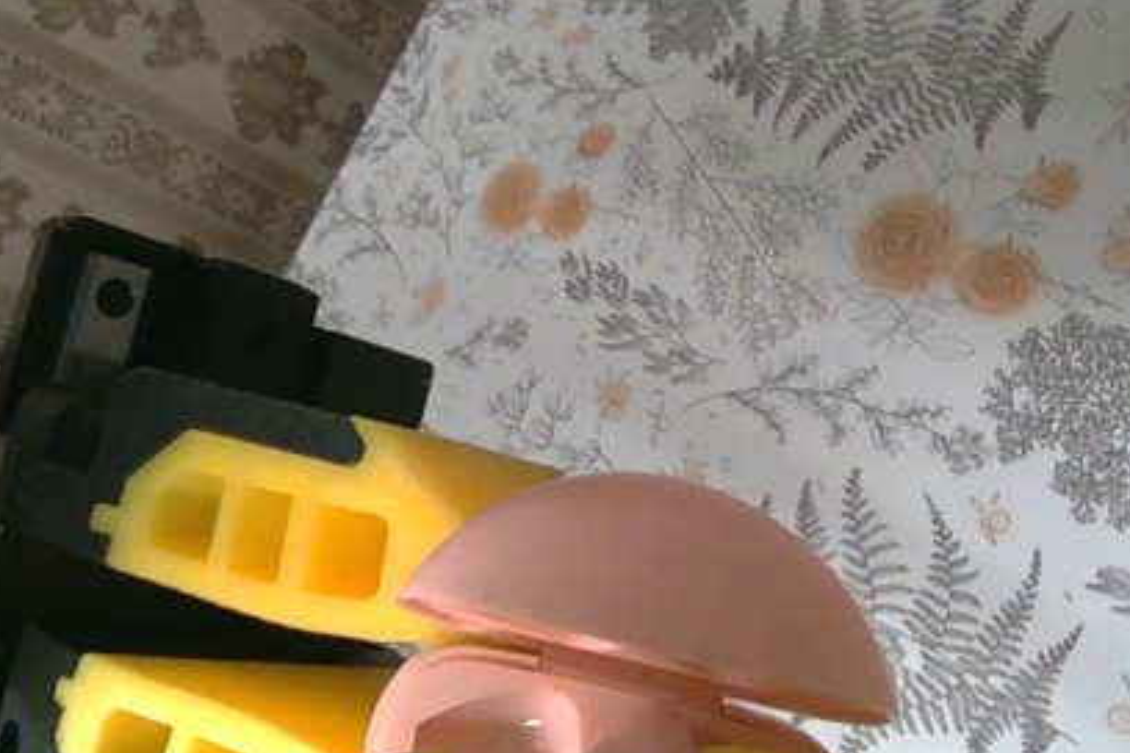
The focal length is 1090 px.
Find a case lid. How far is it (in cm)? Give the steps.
Pixel: (660, 574)
Endpoints: (460, 528), (871, 632)
Size in pixels = sqrt((871 - 460)^2 + (632 - 528)^2) = 424 px
True size ≈ 3.8 cm
Depth = focal length * true size / size in pixels = 1090 * 3.8 / 424 = 9.8 cm
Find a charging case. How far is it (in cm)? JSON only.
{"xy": [605, 596], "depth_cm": 9.3}
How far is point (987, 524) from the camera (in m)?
0.378
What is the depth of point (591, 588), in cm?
9.3
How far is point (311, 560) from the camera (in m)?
0.126
